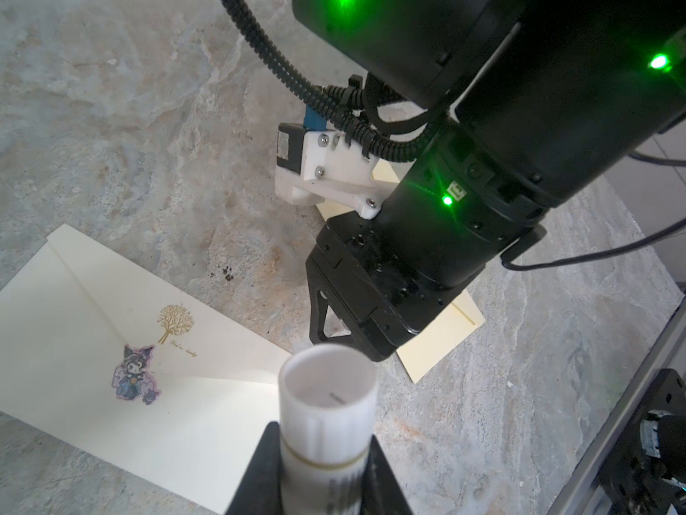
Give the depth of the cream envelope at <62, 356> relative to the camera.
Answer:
170 millimeters
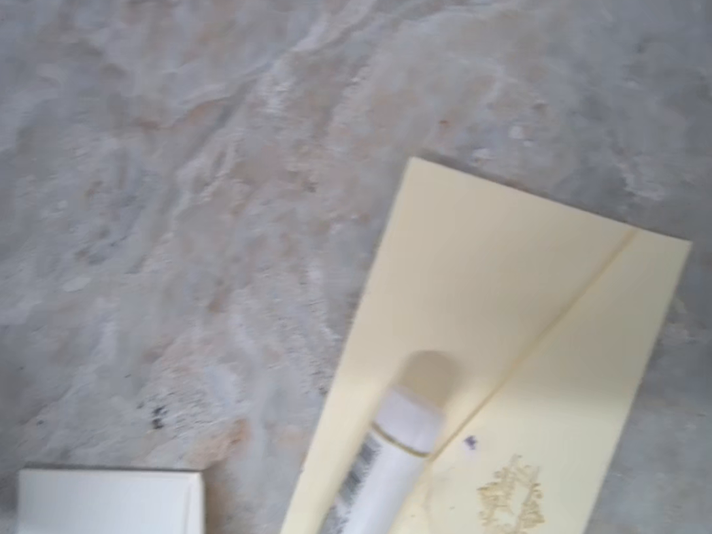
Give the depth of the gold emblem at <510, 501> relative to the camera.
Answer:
164 millimeters
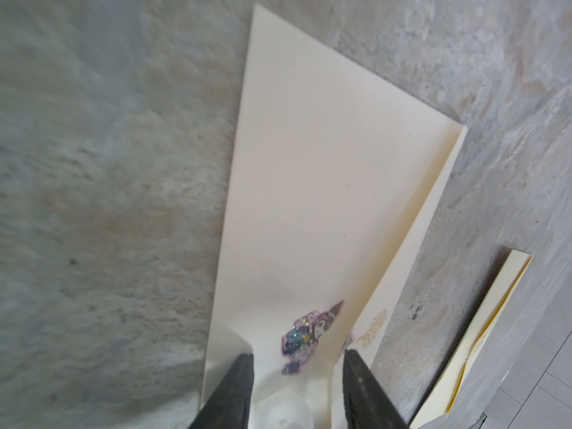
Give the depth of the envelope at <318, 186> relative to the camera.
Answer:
84 millimeters
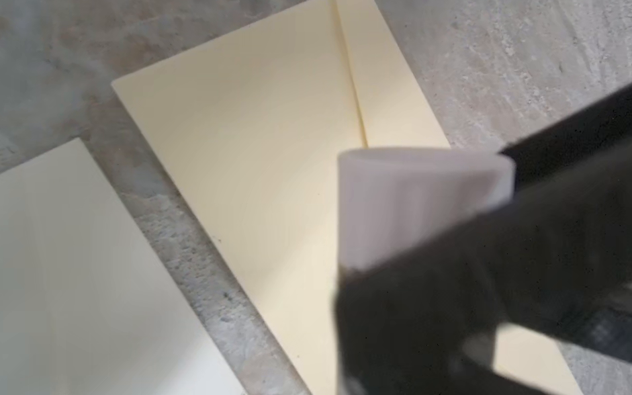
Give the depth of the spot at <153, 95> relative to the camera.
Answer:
164 millimeters
